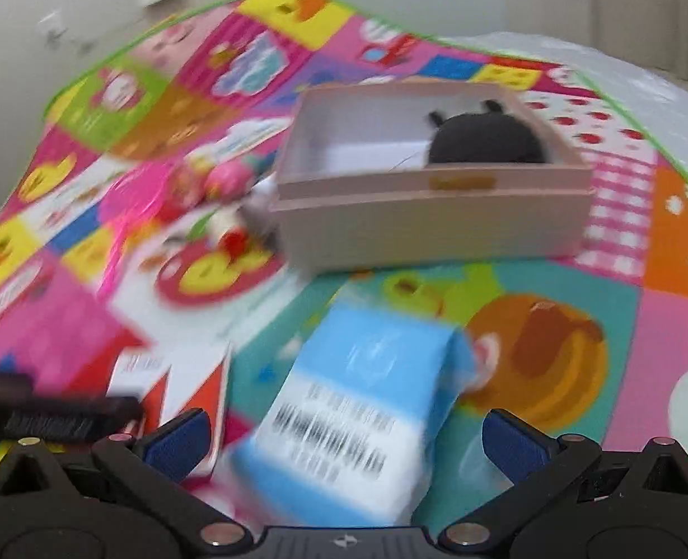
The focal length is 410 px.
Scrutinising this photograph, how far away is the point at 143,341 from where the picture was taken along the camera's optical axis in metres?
0.265

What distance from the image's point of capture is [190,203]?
0.402m

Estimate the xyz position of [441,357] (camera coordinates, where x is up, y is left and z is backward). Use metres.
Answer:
(-0.030, -0.039, -0.160)

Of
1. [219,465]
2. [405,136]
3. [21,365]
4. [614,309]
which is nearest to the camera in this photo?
[219,465]

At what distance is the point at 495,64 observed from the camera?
627 mm

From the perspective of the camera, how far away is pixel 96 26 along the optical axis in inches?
38.51

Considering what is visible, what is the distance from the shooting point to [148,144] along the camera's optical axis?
25.33 inches

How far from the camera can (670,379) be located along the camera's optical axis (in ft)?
0.542

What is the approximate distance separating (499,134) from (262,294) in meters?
0.200

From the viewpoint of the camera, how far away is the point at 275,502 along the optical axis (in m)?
0.140

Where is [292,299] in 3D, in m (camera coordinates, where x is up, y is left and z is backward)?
(-0.013, 0.033, -0.271)

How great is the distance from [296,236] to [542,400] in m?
0.166

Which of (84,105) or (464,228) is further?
(84,105)

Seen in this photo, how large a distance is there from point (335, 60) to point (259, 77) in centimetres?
14.2

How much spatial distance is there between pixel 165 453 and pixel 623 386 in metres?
0.202

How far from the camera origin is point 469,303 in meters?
0.237

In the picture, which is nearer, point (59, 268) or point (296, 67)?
point (59, 268)

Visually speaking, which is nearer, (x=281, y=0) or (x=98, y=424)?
(x=98, y=424)

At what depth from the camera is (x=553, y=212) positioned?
0.786 ft

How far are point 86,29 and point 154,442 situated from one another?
1.456 metres

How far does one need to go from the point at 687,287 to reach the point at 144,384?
35.3 cm

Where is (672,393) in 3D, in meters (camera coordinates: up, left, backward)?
(-0.054, -0.167, -0.159)

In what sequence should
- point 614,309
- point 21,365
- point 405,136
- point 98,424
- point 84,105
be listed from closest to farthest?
1. point 98,424
2. point 614,309
3. point 21,365
4. point 405,136
5. point 84,105
